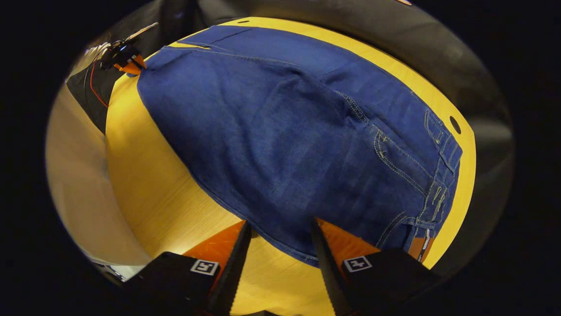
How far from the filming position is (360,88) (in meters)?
0.218

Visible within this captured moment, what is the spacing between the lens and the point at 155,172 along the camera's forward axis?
0.557 ft

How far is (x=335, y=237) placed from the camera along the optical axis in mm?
103

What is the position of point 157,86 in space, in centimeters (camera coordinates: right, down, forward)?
(-25.2, -16.6, 21.2)

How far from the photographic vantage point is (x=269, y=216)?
0.508 ft

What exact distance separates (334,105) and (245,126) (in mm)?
119

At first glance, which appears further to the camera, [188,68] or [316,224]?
[188,68]

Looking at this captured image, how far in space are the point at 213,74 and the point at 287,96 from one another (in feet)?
0.465

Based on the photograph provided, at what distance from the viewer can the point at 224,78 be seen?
210 mm

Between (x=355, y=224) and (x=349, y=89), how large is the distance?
22.2 centimetres

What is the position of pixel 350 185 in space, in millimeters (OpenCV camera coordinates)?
(79, 35, 163)

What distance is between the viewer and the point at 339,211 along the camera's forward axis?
15.3cm

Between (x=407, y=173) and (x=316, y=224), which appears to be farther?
(x=407, y=173)

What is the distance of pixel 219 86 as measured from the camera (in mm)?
205

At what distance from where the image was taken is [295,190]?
0.161 metres

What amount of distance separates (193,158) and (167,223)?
110mm

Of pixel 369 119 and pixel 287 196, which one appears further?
pixel 369 119
